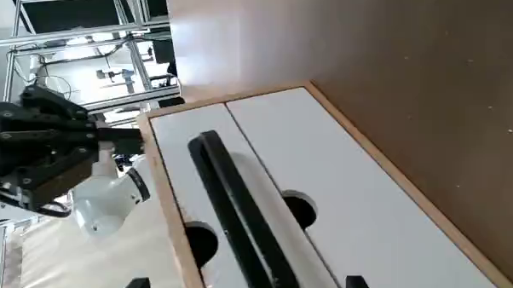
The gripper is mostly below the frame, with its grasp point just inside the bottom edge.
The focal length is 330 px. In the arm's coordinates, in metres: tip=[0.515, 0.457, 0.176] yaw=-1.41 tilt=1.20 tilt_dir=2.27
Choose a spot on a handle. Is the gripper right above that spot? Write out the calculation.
Handle: at (252, 239)
Going straight down, the gripper lands at: (501, 178)
Error right in the image ~ -0.042 m
Error up in the image ~ -0.025 m
Image right, in the arm's axes = (cos(yaw), sin(yaw)) = (cos(-1.41), sin(-1.41)) = (0.160, -0.987)
Image up, in the arm's axes = (-sin(yaw), cos(yaw)) = (0.987, 0.160)
Move = error right * image right + error up * image up = -0.042 * (0.160, -0.987) + (-0.025) * (0.987, 0.160) = (-0.031, 0.037) m
Goal = tip + move = (0.515, 0.457) + (-0.031, 0.037) = (0.484, 0.494) m
Length of the move = sqrt((-0.031)**2 + 0.037**2) = 0.048 m
Lined up (within 0.02 m)? 0.048 >= 0.02, so no
